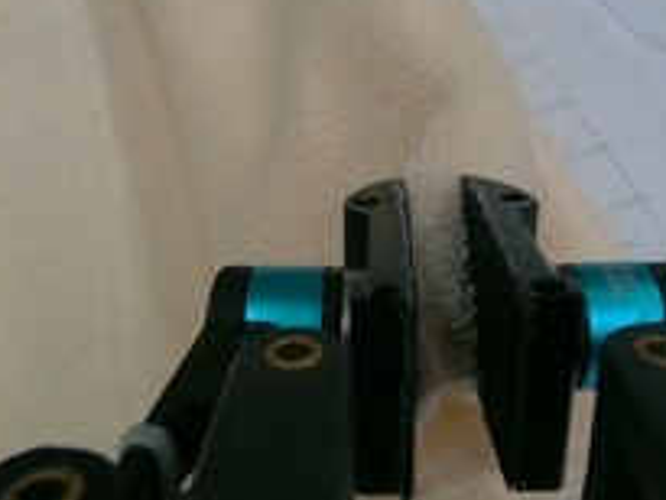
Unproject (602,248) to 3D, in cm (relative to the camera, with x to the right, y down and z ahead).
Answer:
(7.0, 0.0, 18.1)

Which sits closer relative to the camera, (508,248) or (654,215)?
(508,248)

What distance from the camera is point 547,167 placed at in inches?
7.66

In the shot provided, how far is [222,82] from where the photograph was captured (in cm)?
19.4

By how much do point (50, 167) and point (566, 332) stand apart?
0.604 ft

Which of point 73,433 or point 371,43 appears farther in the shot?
point 73,433

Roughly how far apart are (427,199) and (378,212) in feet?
0.053

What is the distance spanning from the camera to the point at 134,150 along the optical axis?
219 millimetres

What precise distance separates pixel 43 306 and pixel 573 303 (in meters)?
0.157

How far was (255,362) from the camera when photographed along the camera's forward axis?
0.224 ft

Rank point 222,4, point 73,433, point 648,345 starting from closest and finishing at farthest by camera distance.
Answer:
1. point 648,345
2. point 73,433
3. point 222,4

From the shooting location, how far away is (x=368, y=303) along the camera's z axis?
0.253ft

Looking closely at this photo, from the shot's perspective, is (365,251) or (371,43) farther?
(371,43)

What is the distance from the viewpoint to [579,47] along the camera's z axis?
22.0cm

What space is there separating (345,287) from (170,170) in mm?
142

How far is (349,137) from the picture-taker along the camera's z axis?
0.142 meters

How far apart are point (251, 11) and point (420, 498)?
13.4cm

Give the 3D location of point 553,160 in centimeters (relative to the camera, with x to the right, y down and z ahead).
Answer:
(6.2, -2.5, 19.6)

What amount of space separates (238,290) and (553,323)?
0.119 ft

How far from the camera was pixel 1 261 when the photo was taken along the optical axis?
20.3cm

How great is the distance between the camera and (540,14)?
230 mm

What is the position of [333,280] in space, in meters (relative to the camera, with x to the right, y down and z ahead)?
(0.000, 0.004, 0.085)

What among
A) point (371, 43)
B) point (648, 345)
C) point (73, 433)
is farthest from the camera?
point (73, 433)
